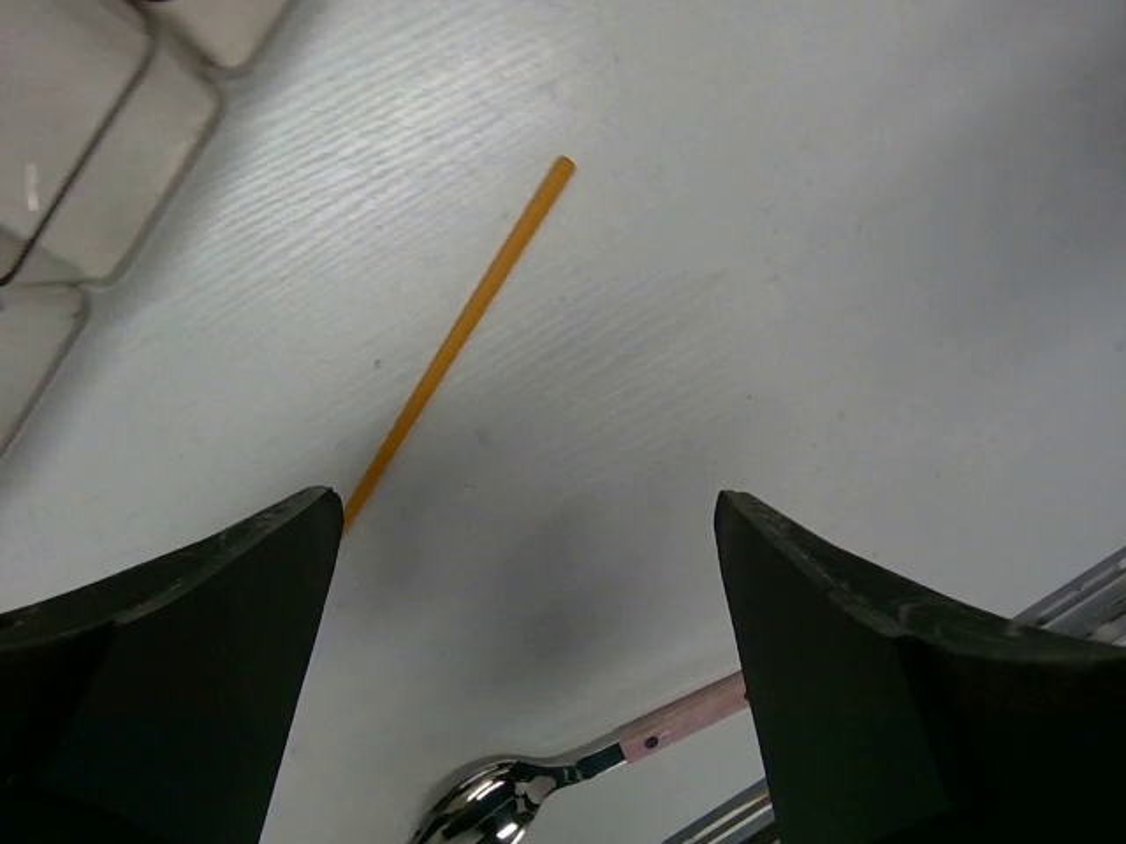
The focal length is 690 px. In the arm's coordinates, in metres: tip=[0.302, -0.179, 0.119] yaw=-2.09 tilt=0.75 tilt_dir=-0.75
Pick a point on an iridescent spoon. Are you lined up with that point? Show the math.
Iridescent spoon: at (495, 804)
Spot straight below the gripper: (478, 428)
Gap right in the picture ≈ 0.003 m
Gap up in the picture ≈ -0.147 m
Picture right, in the arm's axes = (cos(yaw), sin(yaw)) = (cos(-2.09), sin(-2.09)) = (-0.496, -0.868)
Picture up, in the arm's axes = (-sin(yaw), cos(yaw)) = (0.868, -0.496)
Move = gap right × picture right + gap up × picture up = 0.003 × (-0.496, -0.868) + (-0.147) × (0.868, -0.496) = (-0.129, 0.070) m
New position = tip + move = (0.302, -0.179) + (-0.129, 0.070) = (0.173, -0.109) m
Distance to move = √((-0.129)² + 0.070²) = 0.147 m
Lined up (within 0.02 m)? 0.147 ≥ 0.02, so no
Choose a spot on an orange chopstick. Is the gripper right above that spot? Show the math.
Orange chopstick: at (560, 171)
Spot straight below the gripper: (478, 428)
Gap right in the picture ≈ 0.030 m
Gap up in the picture ≈ 0.089 m
Picture right, in the arm's axes = (cos(yaw), sin(yaw)) = (cos(-2.09), sin(-2.09)) = (-0.496, -0.868)
Picture up, in the arm's axes = (-sin(yaw), cos(yaw)) = (0.868, -0.496)
Move = gap right × picture right + gap up × picture up = 0.030 × (-0.496, -0.868) + 0.089 × (0.868, -0.496) = (0.062, -0.070) m
New position = tip + move = (0.302, -0.179) + (0.062, -0.070) = (0.364, -0.249) m
Distance to move = √(0.062² + (-0.070)²) = 0.094 m
Lined up (within 0.02 m)? 0.094 ≥ 0.02, so no
